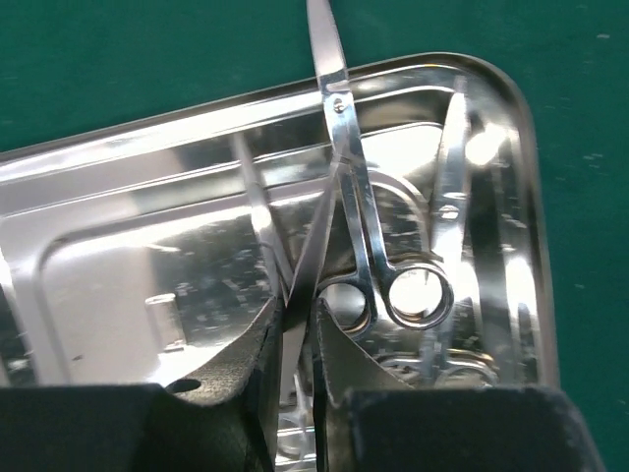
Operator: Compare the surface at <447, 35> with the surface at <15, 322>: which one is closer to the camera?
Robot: The surface at <447, 35>.
